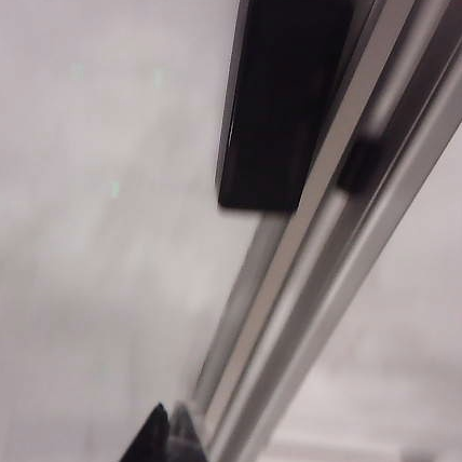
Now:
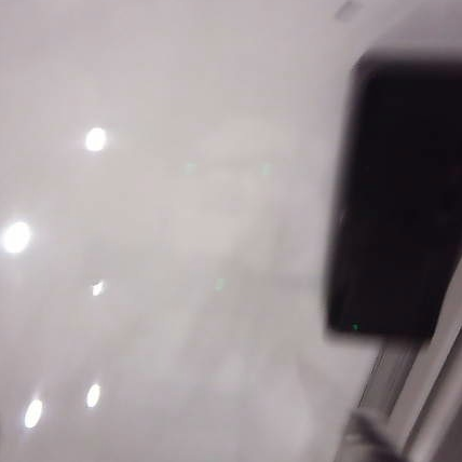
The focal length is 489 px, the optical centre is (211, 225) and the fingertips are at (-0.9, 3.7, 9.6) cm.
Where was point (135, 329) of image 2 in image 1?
[34, 230]
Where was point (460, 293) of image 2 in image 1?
[318, 177]
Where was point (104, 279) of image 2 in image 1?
out of view
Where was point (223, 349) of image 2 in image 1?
[124, 244]
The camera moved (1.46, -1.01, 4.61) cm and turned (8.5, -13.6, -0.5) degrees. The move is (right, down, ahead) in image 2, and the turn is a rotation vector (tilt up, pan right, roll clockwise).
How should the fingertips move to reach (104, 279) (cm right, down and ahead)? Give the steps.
Match in image 1: out of view, so can't triangulate
Depth by eye ≈ 28.7 cm
Right of the camera = (x - centre x) · depth / focal length = (104 - 211) · 28.7 / 489 = -6.3 cm
Down from the camera = (y - centre y) · depth / focal length = (279 - 225) · 28.7 / 489 = 3.2 cm
From the fingertips = (right, down, depth) - fingertips = (-6.3, 3.2, 28.7) - (-0.9, 3.7, 9.6) = (-5.4, -0.5, 19.1) cm
Between the fingers? no
